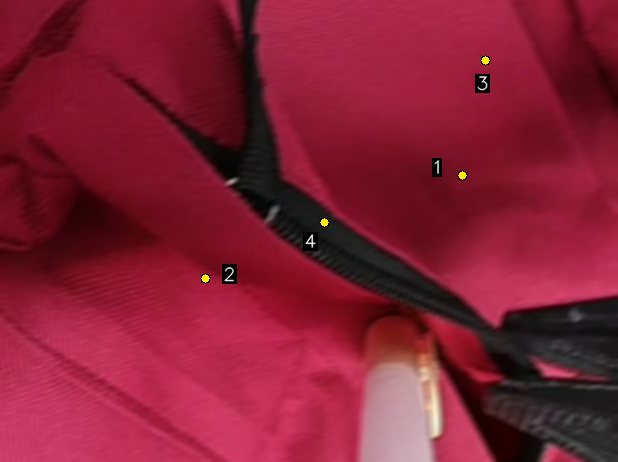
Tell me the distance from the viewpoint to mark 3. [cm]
Approx. 21.7 cm
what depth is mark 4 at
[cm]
Approx. 13.1 cm
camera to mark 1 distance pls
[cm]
Approx. 22.3 cm
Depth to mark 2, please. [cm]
Approx. 16.7 cm
